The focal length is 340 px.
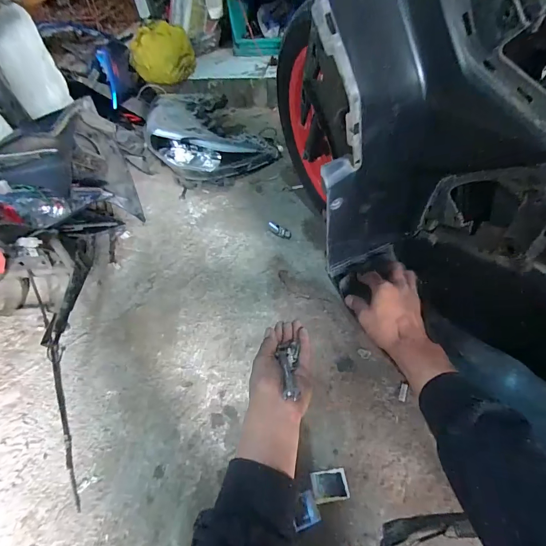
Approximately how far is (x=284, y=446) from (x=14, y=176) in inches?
28.77

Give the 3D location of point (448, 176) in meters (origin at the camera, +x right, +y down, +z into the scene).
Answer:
(0.200, -0.110, 0.393)

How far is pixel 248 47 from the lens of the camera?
1.445m

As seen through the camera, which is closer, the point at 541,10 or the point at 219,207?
the point at 541,10

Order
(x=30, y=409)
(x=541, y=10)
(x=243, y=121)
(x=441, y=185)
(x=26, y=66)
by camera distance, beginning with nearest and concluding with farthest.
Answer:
(x=541, y=10) < (x=441, y=185) < (x=30, y=409) < (x=26, y=66) < (x=243, y=121)

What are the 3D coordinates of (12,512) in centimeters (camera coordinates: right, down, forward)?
(-44.9, 41.4, 59.4)

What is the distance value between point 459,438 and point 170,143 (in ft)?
3.658

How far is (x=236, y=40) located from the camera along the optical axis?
1.428 m

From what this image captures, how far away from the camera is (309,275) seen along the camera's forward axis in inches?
34.09

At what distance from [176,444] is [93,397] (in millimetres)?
216

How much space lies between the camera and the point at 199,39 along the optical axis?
4.807ft

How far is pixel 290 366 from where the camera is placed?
420 mm

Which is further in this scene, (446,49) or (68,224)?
(68,224)

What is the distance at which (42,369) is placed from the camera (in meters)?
0.759

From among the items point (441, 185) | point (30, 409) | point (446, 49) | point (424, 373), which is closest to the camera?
point (446, 49)

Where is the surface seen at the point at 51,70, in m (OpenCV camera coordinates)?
(-0.718, -0.657, 1.117)

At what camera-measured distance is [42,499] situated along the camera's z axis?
60.6 cm

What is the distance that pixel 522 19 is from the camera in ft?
0.821

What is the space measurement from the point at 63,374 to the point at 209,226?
0.517 meters

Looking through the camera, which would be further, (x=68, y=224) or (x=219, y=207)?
(x=219, y=207)

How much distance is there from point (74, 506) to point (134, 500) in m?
0.104

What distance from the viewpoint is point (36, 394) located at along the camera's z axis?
72.8 centimetres

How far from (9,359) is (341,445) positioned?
748mm
